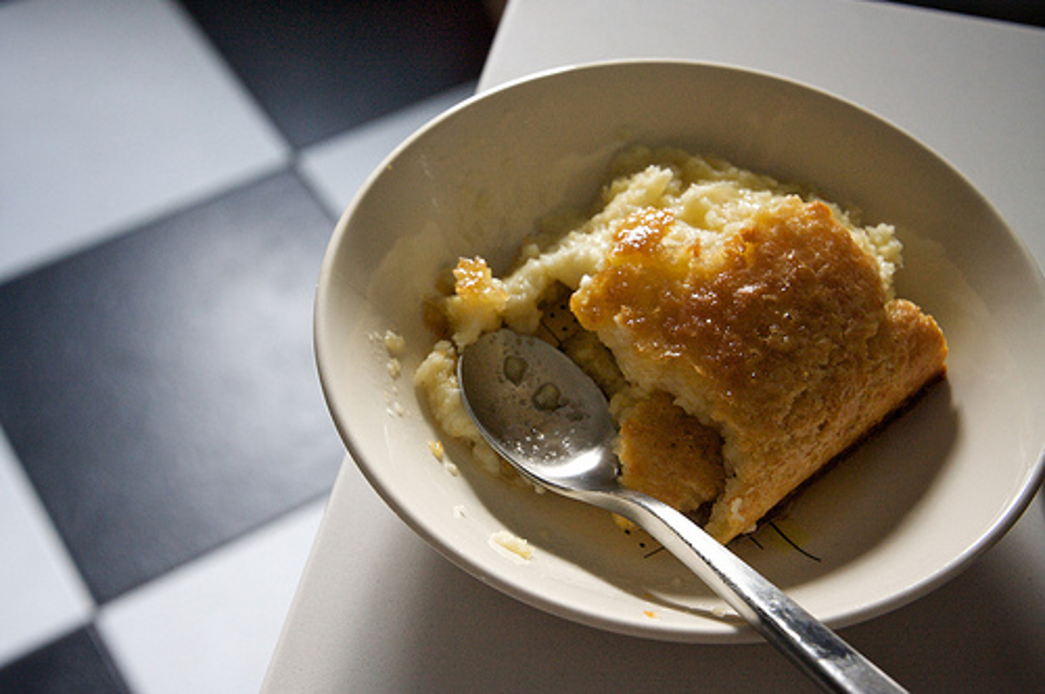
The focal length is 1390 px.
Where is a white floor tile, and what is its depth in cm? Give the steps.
Position in the image: (368, 149)
Edges: (312, 184), (473, 84)
Size in pixels = √((473 − 312)² + (184 − 84)²) = 190 px
Physical size ≈ 18.0 cm
Depth = focal length × physical size ÷ size in pixels = 1390 × 18.0 ÷ 190 = 131.7 cm
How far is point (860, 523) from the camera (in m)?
0.674
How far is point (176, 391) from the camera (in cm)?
114.9
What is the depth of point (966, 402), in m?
0.692
